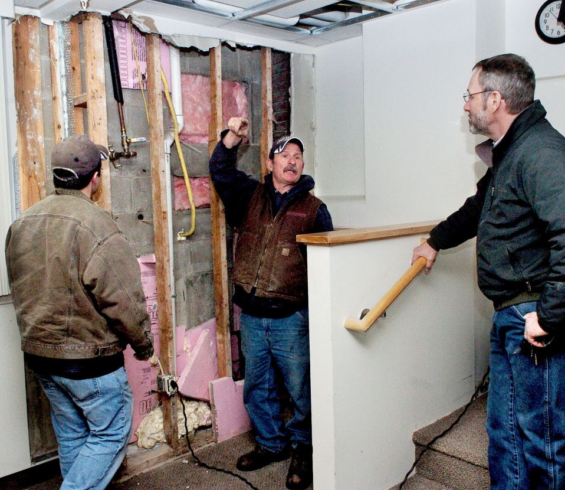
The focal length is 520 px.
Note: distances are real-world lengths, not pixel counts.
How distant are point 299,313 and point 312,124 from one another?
1.49m

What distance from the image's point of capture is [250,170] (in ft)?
10.3

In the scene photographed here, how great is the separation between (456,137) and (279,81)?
128 cm

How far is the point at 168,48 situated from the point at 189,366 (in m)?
1.74

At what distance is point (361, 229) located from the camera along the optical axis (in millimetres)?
2202

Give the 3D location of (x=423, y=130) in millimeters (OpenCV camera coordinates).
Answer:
(767, -622, 2802)

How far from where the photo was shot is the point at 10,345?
2.39 meters

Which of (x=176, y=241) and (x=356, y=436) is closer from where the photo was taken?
(x=356, y=436)

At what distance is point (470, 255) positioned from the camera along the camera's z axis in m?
2.72

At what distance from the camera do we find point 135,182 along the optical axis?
2.66 meters

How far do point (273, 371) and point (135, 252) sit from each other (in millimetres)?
944

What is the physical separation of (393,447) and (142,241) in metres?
1.59

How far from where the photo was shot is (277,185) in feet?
8.78

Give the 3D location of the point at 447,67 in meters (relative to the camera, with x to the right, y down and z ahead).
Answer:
(0.86, -0.92, 2.67)

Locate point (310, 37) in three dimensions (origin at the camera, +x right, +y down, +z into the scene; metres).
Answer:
(0.17, -1.29, 3.19)

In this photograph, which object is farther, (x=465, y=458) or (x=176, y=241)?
(x=176, y=241)

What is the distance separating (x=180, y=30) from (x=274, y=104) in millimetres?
874

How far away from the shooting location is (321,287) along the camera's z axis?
2.02 metres

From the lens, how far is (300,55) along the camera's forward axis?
339 centimetres

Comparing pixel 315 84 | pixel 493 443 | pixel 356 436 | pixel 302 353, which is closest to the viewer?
pixel 493 443

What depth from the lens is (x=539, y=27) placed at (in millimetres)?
2603

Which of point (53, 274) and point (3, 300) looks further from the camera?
point (3, 300)

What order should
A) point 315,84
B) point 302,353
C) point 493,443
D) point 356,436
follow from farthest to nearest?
point 315,84 → point 302,353 → point 356,436 → point 493,443
